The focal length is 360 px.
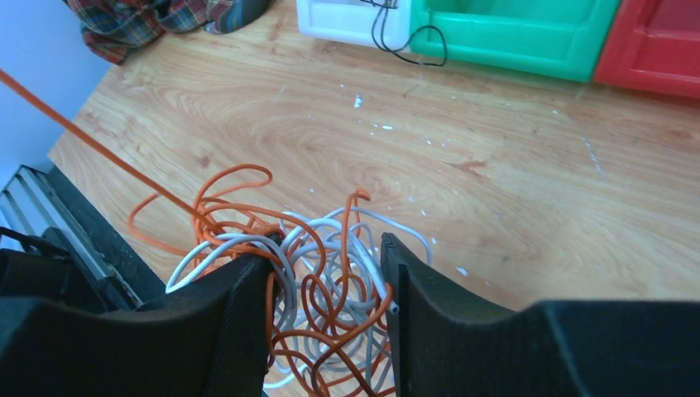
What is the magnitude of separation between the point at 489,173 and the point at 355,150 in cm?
10.5

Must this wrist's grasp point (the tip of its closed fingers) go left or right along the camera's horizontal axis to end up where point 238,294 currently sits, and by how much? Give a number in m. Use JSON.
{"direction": "left", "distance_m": 0.021}

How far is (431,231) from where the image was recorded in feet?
0.771

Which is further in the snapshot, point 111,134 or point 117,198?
point 111,134

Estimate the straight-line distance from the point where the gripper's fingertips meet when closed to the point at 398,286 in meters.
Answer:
0.051

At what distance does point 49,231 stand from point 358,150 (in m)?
0.411

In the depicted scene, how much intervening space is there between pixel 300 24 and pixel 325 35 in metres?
0.032

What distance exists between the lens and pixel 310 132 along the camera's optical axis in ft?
1.040

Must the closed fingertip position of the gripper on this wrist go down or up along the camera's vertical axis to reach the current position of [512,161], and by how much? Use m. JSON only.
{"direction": "up", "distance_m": 0.042}

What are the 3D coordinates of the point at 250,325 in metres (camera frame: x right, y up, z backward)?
(-0.027, -0.036, -0.100)

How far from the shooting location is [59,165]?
514mm

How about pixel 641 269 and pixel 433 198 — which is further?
pixel 433 198

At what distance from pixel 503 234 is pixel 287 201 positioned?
16.8 centimetres

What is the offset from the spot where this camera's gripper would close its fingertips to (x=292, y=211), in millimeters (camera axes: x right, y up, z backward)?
(-38, 7, -143)

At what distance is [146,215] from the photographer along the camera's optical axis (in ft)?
1.234

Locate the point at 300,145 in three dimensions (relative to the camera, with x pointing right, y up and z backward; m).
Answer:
(-0.041, 0.046, -0.316)

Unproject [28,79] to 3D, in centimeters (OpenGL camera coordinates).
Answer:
(-48.1, 17.6, -53.1)

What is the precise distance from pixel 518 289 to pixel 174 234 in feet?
0.996

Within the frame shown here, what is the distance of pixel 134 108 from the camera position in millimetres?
477

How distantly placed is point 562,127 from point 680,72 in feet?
0.195

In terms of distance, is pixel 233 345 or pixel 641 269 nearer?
pixel 233 345

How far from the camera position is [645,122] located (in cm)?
20.4

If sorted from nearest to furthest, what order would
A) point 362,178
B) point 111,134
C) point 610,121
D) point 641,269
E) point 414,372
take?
1. point 414,372
2. point 641,269
3. point 610,121
4. point 362,178
5. point 111,134

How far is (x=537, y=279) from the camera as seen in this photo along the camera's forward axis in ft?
0.648

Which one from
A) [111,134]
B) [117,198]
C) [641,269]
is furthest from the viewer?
[111,134]

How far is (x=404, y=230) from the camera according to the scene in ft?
0.794

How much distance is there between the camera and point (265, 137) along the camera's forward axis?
1.115 ft
